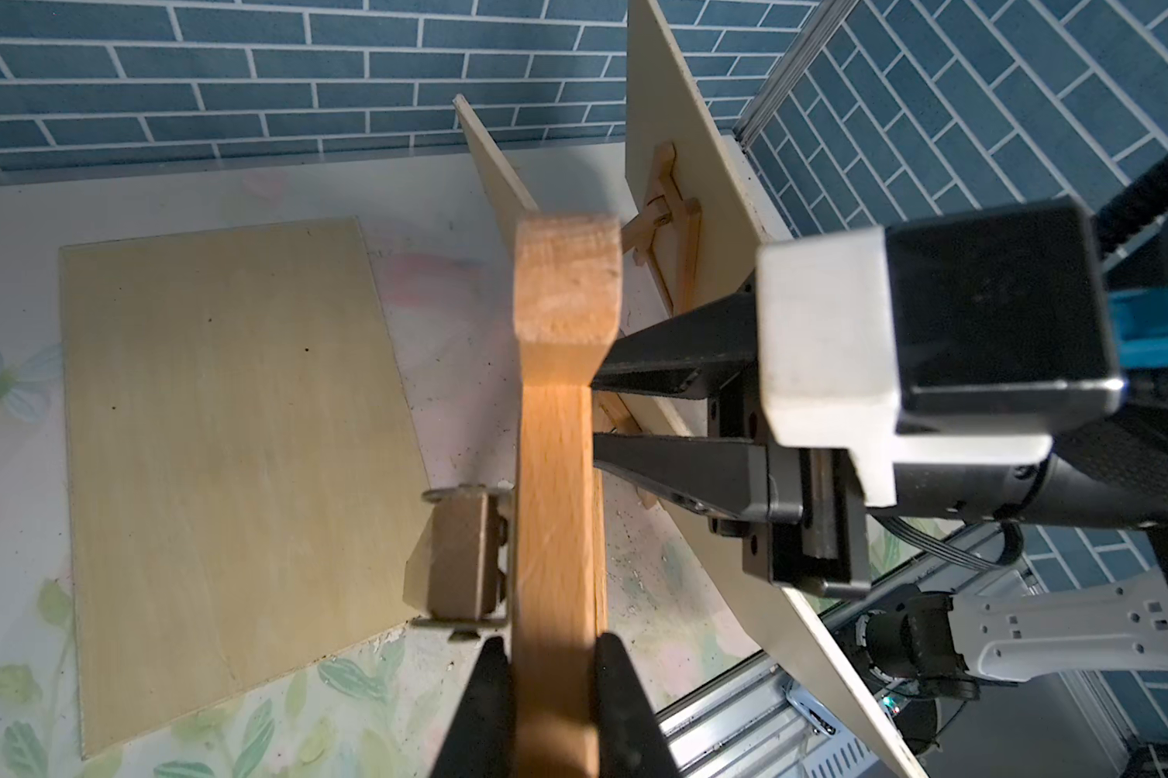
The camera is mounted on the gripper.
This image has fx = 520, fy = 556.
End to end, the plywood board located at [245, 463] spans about 44.5 centimeters.
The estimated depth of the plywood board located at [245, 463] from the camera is 51.1 centimeters.
